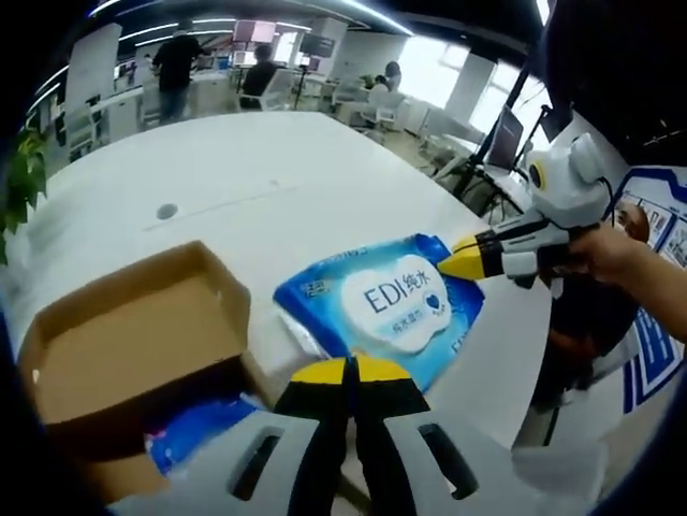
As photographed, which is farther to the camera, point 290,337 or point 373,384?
point 290,337

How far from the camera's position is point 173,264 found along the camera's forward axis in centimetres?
19.5

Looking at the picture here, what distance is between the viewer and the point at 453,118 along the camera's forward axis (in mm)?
3634

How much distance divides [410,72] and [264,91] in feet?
12.677

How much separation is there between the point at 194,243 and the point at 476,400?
39.1 cm

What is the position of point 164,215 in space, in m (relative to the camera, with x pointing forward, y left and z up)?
(0.270, 0.303, 0.065)

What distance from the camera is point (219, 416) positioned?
109mm

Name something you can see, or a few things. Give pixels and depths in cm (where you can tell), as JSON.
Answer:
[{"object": "open cardboard shoe box", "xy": [129, 344]}, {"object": "round grommet", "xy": [166, 211], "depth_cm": 27.7}]

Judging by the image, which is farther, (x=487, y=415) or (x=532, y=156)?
(x=487, y=415)

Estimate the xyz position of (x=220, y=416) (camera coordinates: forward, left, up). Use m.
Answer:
(0.109, 0.092, -0.113)

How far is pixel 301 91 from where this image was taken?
3.077 m

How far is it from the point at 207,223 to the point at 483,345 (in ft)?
1.491

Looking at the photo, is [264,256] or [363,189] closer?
[264,256]

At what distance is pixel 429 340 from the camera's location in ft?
0.508

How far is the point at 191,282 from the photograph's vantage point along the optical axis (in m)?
0.208

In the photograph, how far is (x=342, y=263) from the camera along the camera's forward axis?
0.162m

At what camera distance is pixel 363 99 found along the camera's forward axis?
3.019 metres

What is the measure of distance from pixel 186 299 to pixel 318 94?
4.327 meters
